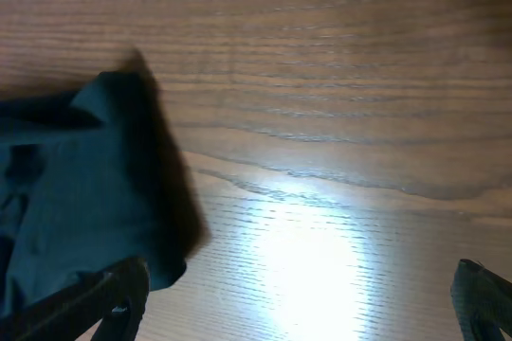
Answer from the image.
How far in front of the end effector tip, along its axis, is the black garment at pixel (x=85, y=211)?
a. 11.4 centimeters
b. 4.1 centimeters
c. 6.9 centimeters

a. 11.4 centimeters

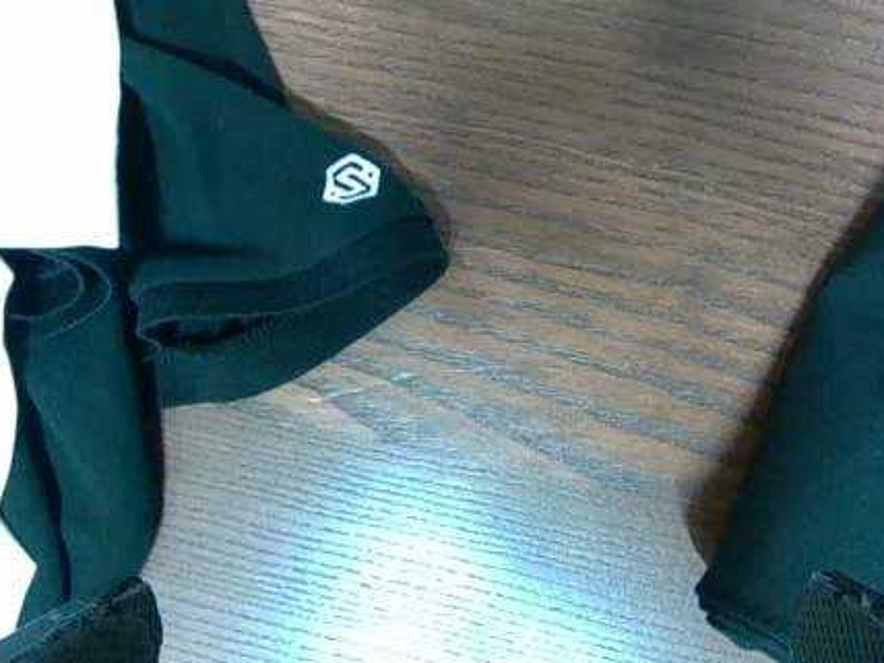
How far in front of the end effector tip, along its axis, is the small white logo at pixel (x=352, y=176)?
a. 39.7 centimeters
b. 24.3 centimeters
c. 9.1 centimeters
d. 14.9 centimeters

d. 14.9 centimeters

